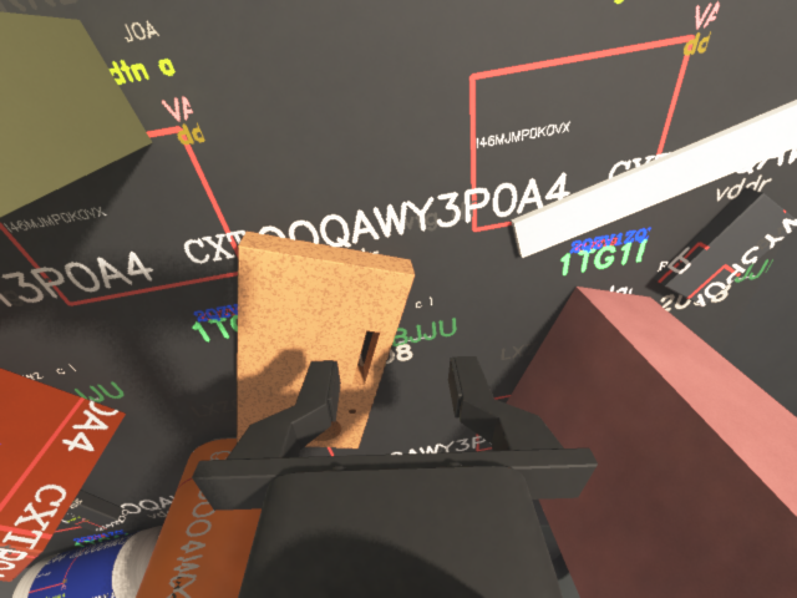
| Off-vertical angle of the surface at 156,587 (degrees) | 0 |
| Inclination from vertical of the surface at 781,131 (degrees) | 90 |
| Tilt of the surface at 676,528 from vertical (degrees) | 0 |
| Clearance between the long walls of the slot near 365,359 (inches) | 0.3 |
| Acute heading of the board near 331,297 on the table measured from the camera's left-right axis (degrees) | 75 |
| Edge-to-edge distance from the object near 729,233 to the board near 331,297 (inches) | 5.9 |
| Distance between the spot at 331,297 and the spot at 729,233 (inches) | 8.4 |
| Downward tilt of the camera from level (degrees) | 54 |
